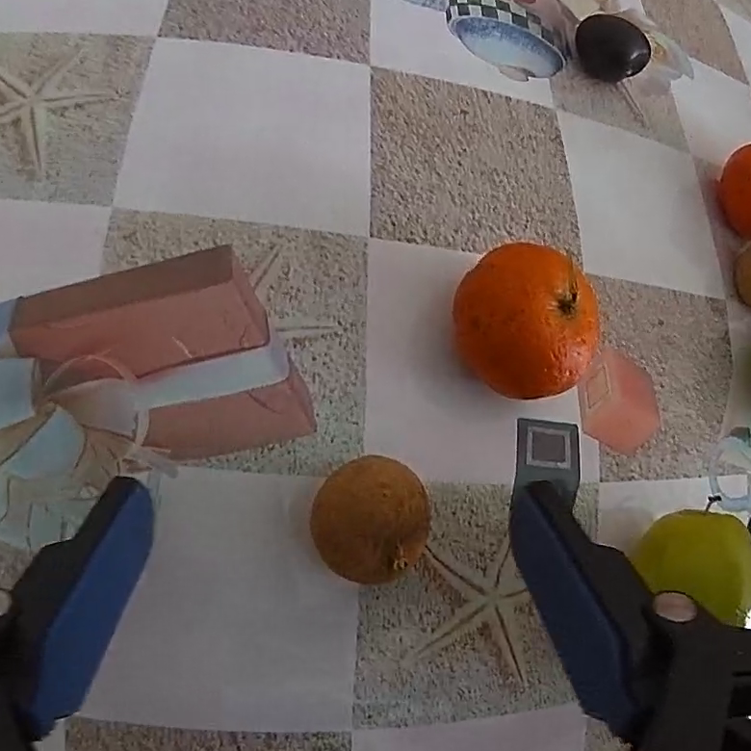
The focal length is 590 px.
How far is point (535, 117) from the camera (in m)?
0.178
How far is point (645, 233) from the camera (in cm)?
17.3
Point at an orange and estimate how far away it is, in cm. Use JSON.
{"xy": [527, 319], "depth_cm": 12.2}
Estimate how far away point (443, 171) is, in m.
0.162
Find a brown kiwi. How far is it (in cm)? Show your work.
Location: (370, 519)
Opposite edges: (342, 578), (400, 461)
Size in the image = sqrt((400 - 342)^2 + (578 - 461)^2) = 131 px
True size ≈ 2.6 cm
Depth = focal length * true size / size in the image = 590 * 2.6 / 131 = 11.7 cm
